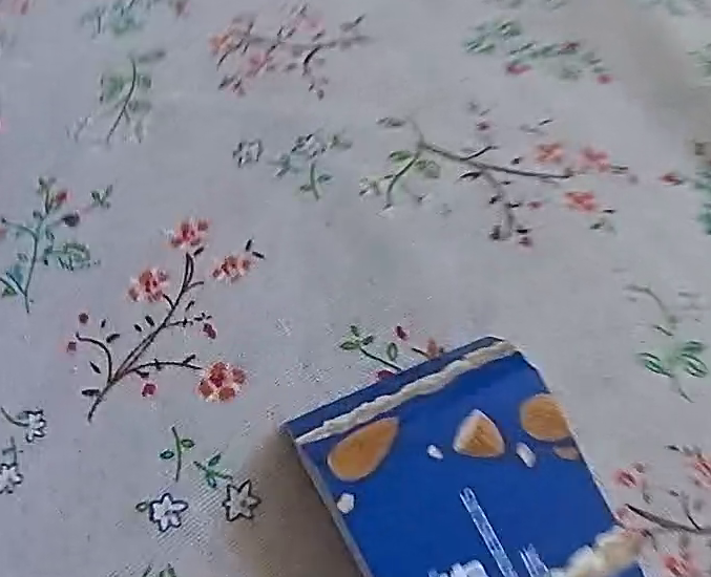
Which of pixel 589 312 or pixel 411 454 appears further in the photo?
pixel 589 312

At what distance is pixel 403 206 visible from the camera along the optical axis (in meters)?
0.191

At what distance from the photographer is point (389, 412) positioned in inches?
5.47

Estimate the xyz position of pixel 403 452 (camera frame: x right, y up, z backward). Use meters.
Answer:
(0.010, -0.034, -0.134)

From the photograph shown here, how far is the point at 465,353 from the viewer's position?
0.505 ft

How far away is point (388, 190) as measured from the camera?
0.194 meters

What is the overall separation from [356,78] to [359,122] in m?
0.022

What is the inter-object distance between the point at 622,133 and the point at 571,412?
0.360 ft

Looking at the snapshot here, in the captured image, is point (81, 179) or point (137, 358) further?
point (81, 179)

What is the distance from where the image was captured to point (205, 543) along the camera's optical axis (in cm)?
14.2

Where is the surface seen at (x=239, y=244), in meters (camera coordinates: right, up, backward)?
(-0.033, 0.013, -0.183)

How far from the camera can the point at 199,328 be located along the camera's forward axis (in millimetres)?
170

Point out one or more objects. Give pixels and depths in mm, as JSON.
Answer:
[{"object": "blue snack box", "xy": [493, 572], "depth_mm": 122}]

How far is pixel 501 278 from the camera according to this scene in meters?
0.180

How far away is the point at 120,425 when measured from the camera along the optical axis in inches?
6.15

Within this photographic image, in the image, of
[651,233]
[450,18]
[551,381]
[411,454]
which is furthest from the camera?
[450,18]
